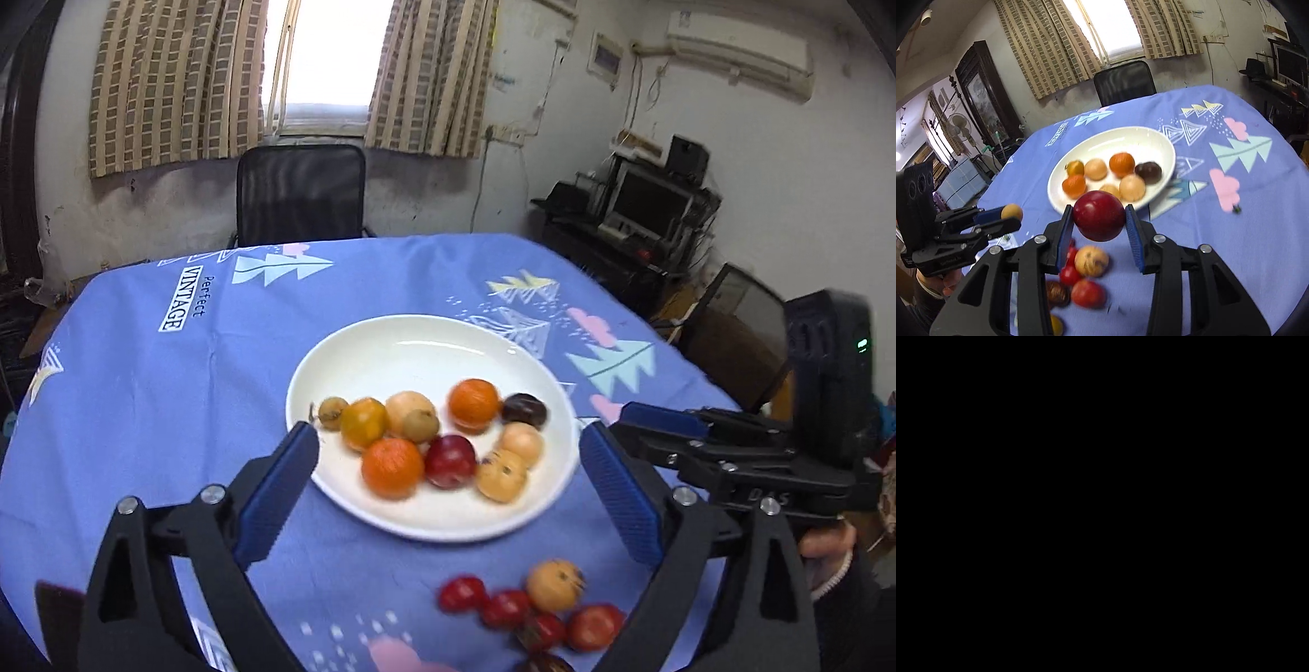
How far off is the point at x=1077, y=41 from whoever took this picture in inches? Reply in plain English.

37.1 inches, roughly.

which one closer to camera, the point at x=1003, y=201 or the dark red plum at x=1098, y=219? Reply in plain English.

The dark red plum at x=1098, y=219 is nearer the lens.

Give the range difference of the point at x=1218, y=138 relative to the point at x=1218, y=173. [inches] Reply in plain English.

Close to 2.1 inches.

I want to know how far the point at x=998, y=63 is from the camera. [inches] Reply in plain English.

Close to 45.0 inches.

